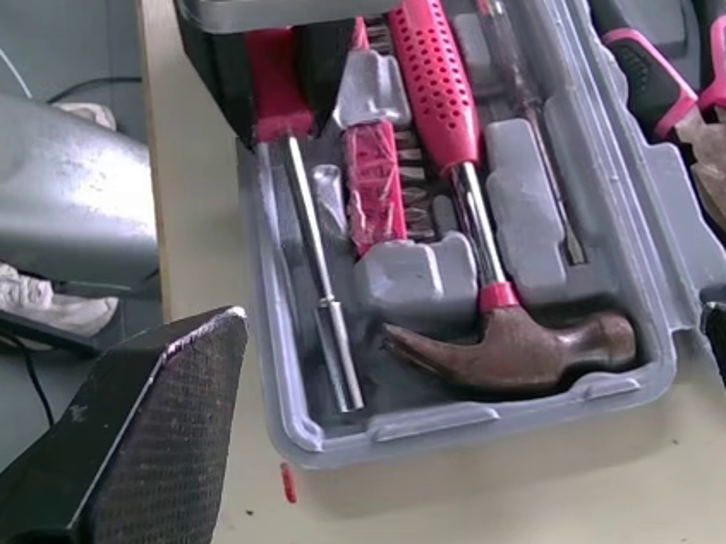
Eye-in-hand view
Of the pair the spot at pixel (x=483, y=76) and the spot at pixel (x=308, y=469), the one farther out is the spot at pixel (x=483, y=76).
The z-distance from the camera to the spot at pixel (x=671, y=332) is 8 in.
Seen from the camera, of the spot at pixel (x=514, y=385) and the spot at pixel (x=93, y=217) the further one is the spot at pixel (x=93, y=217).
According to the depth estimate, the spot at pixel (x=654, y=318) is 7 in from the camera.
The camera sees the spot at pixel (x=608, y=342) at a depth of 8 in.
